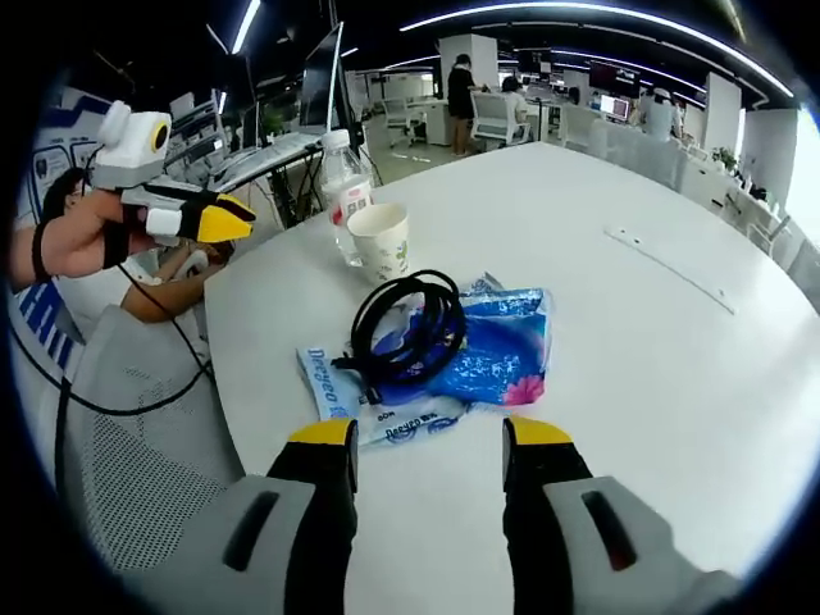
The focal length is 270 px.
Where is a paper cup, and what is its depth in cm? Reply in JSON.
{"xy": [372, 237], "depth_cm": 25.8}
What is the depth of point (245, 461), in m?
0.173
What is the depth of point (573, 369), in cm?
21.5
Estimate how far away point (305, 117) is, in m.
0.525
